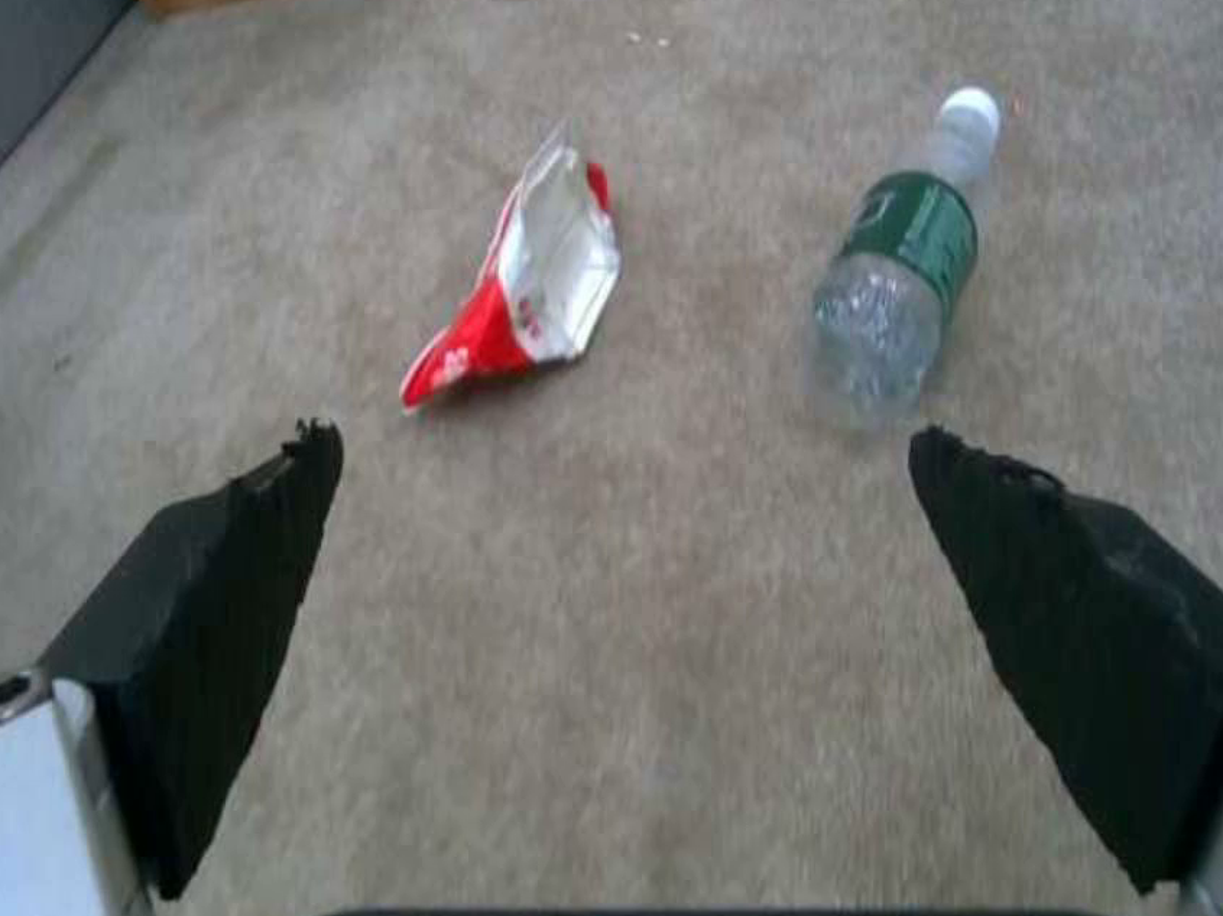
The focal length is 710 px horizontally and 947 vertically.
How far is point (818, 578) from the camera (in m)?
0.308
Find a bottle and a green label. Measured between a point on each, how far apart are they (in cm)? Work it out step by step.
Bottle: at (888, 291), depth ≈ 29.7 cm
Green label: at (917, 223), depth ≈ 31.0 cm
Offset across the image ≈ 3.1 cm
Depth offset = 31.0 − 29.7 = 1.3 cm
Total distance = √(offset across the image² + depth offset²) = √(3.1² + 1.3²) = 3.4 cm
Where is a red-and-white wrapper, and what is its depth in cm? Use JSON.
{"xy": [551, 269], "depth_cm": 38.9}
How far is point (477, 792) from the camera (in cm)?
29.6
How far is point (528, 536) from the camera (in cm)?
35.7
